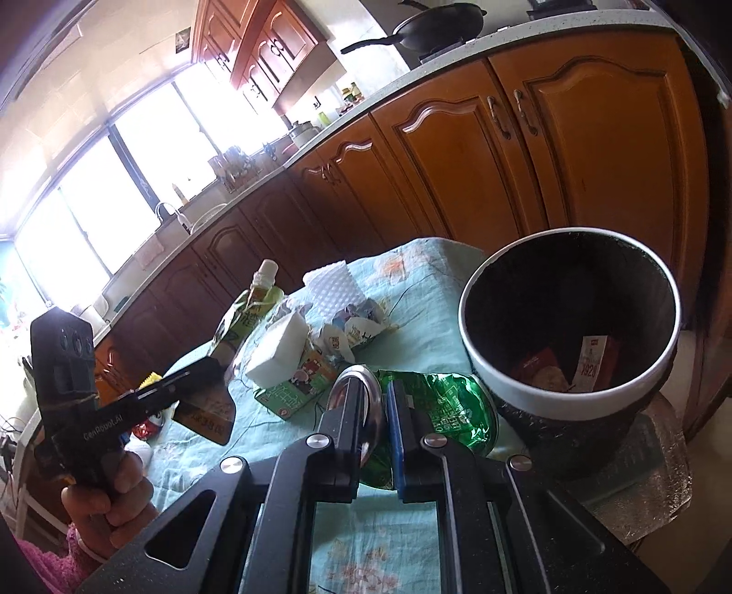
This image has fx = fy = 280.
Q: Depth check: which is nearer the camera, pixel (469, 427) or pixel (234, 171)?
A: Pixel (469, 427) is nearer.
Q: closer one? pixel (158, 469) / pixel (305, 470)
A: Pixel (305, 470) is nearer the lens.
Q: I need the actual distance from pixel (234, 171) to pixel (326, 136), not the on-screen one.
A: It comes to 1015 millimeters.
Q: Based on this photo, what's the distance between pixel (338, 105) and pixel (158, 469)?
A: Just about 1938 millimeters.
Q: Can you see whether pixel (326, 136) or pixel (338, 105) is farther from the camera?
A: Looks like pixel (338, 105).
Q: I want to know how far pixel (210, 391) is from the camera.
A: Somewhere near 149 millimeters.
